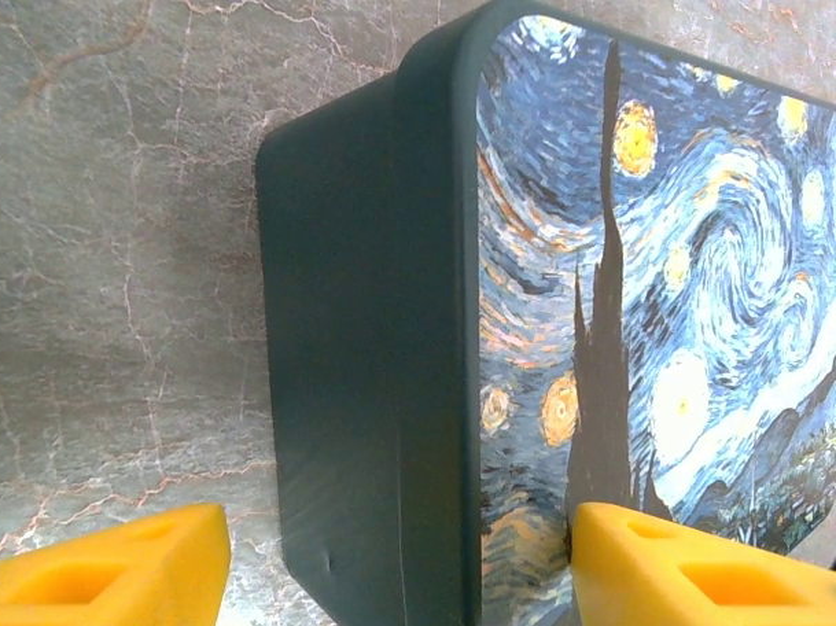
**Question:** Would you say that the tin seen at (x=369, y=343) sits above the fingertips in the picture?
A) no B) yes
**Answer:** B) yes

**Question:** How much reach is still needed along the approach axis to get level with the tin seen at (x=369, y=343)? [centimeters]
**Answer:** 1.3 cm.

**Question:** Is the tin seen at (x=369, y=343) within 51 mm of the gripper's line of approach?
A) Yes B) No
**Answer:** A) Yes

